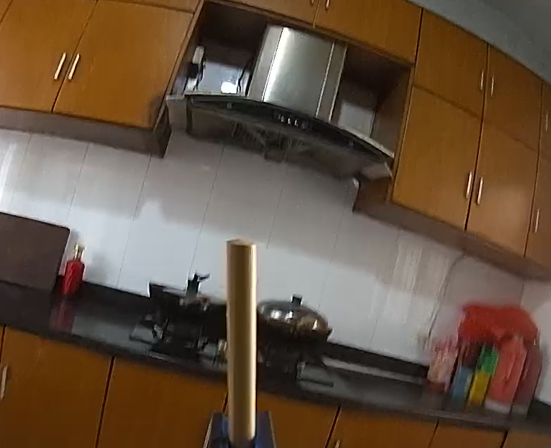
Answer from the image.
1. Please compare pixel (426, 304) and pixel (453, 205) and say which is nearer to the camera.
pixel (453, 205)
2. What's the depth of pixel (247, 26) in this frame? In metres, please. Number only.
1.7
3. How far is pixel (97, 229) from where the picture was taken? In metres, please. Number only.
1.7
